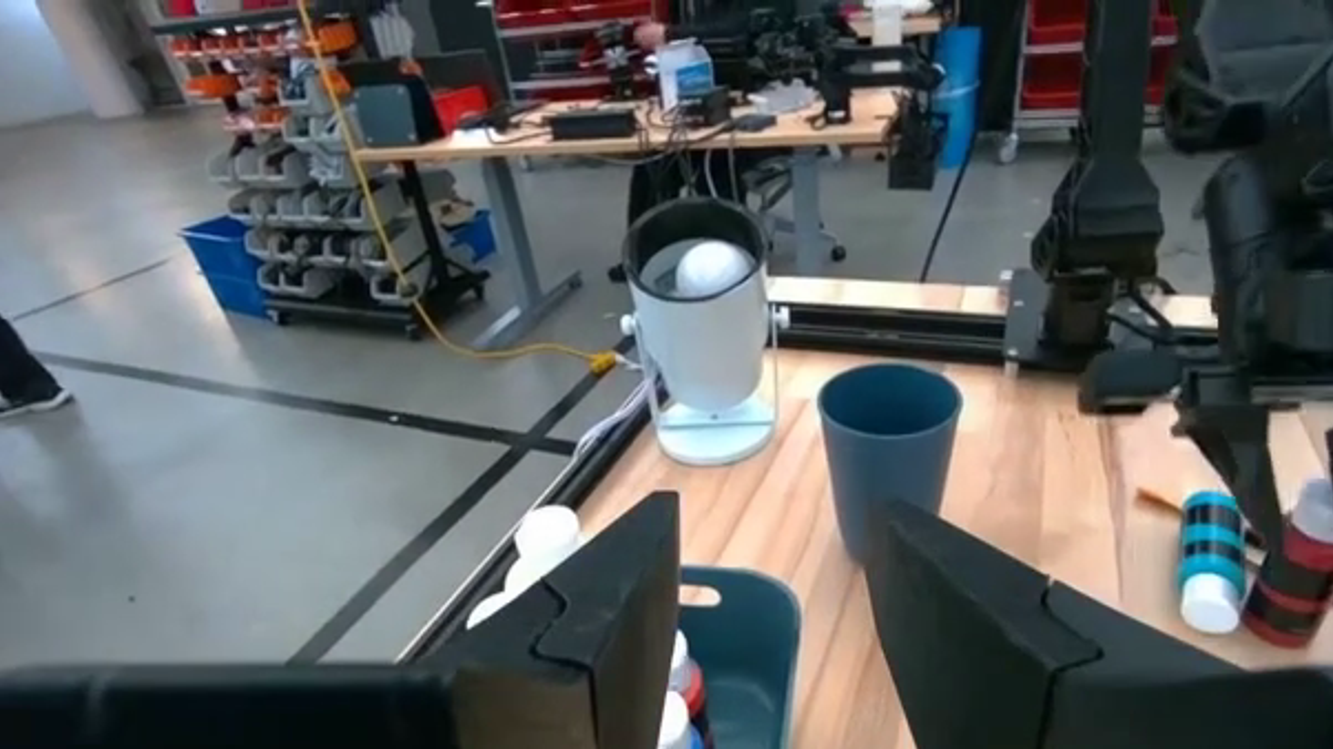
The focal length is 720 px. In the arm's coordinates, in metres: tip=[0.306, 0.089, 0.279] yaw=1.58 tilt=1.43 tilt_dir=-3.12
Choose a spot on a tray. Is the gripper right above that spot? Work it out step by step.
Tray: pixel (745, 630)
Spot straight below the gripper: below the picture
Offset right in the picture ≈ -0.014 m
Offset up in the picture ≈ 0.201 m
Picture right, in the arm's axes = (cos(yaw), sin(yaw)) = (cos(1.58), sin(1.58)) = (-0.009, 1.000)
Picture up, in the arm's axes = (-sin(yaw), cos(yaw)) = (-1.000, -0.009)
Move = offset right × picture right + offset up × picture up = -0.014 × (-0.009, 1.000) + 0.201 × (-1.000, -0.009) = (-0.201, -0.016) m
Goal = tip + move = (0.306, 0.089) + (-0.201, -0.016) = (0.105, 0.073) m
Distance to move = √((-0.201)² + (-0.016)²) = 0.202 m
Lined up (within 0.02 m)? 0.202 ≥ 0.02, so no
